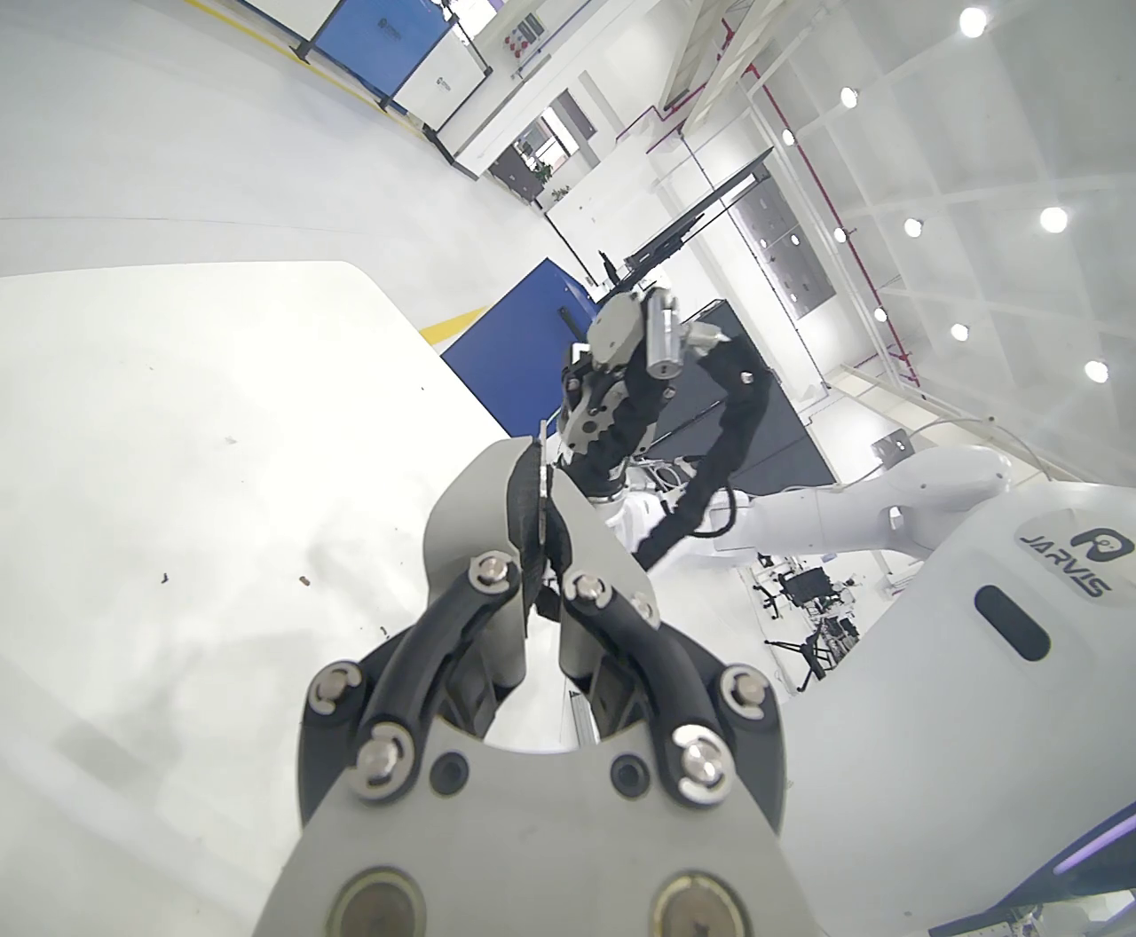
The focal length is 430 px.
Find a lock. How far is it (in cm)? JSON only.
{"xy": [660, 341], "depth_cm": 24.2}
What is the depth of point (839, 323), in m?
6.18
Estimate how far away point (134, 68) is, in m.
1.41
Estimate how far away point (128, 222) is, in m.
1.10
